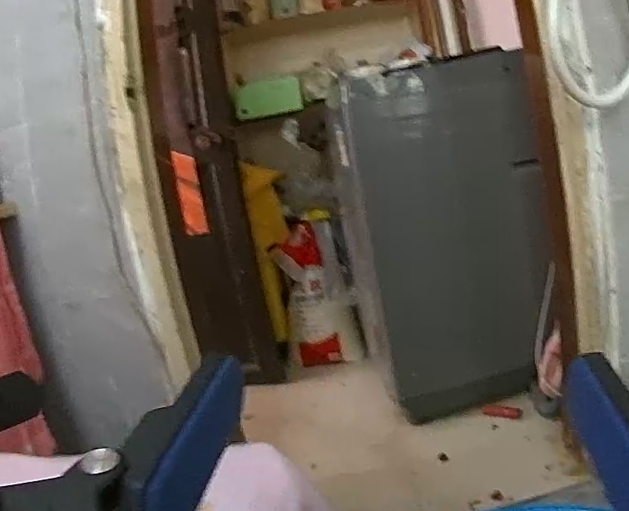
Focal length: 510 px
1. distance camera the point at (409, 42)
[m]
1.94 m
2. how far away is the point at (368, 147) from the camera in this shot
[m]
1.09 m
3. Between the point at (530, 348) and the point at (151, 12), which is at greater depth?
the point at (530, 348)
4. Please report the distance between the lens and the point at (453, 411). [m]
1.22 m
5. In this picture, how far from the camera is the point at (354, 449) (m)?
1.20 m
